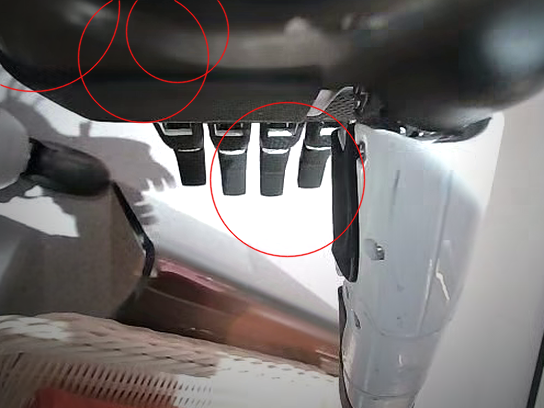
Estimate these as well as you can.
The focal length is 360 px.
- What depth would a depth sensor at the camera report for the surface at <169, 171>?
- around 0.611 m
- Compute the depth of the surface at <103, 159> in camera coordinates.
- around 0.550 m
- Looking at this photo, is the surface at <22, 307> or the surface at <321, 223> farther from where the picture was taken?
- the surface at <321, 223>
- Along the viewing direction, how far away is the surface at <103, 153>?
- around 0.549 m
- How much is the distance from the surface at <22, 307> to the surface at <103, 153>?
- around 0.259 m
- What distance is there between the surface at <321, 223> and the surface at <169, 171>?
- around 0.368 m
